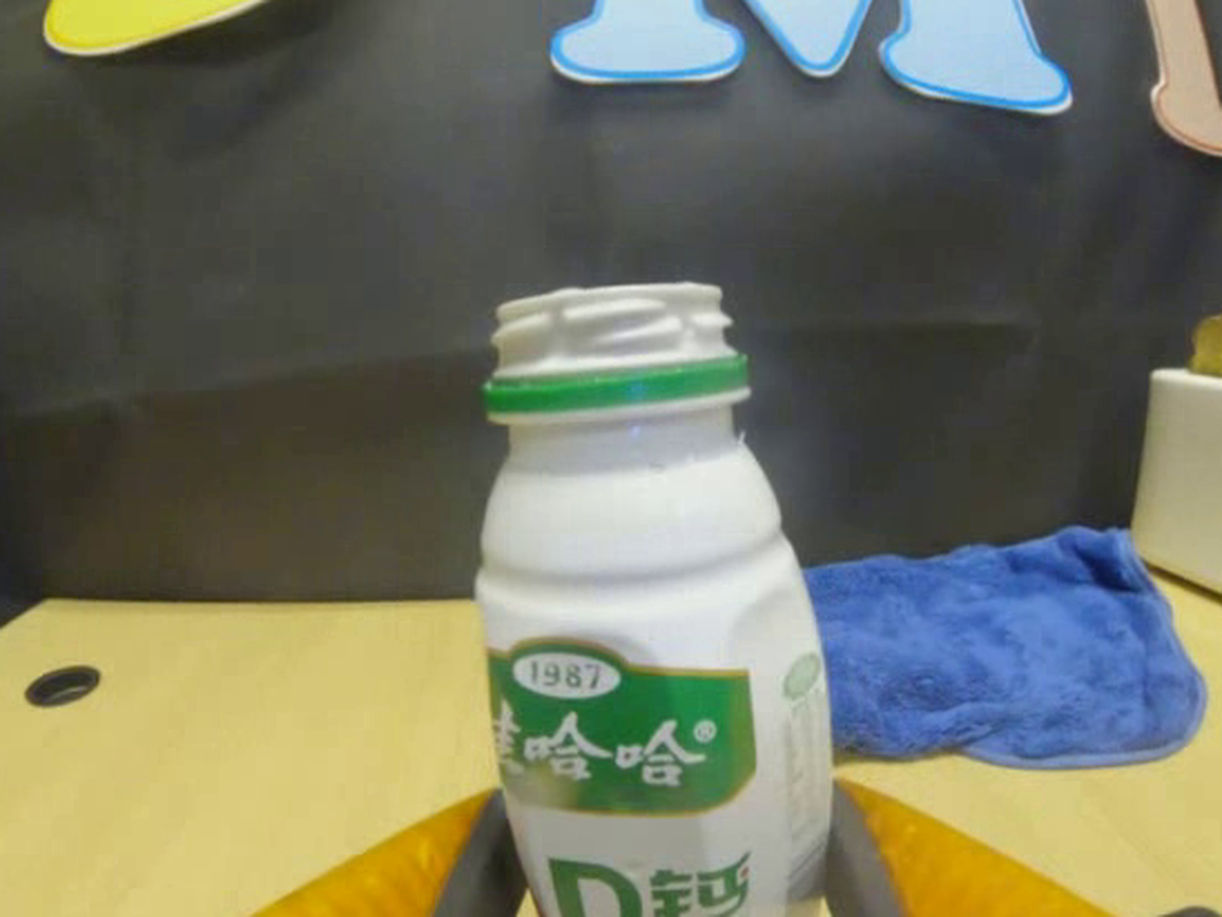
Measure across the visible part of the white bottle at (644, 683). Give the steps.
Actual span: about 5.0 cm
Edges: (493, 703), (823, 660)
Apparent span = sqrt((823 - 493)^2 + (703 - 660)^2) = 333 px
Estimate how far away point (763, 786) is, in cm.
9.9
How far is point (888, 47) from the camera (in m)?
0.386
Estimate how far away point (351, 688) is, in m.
0.358
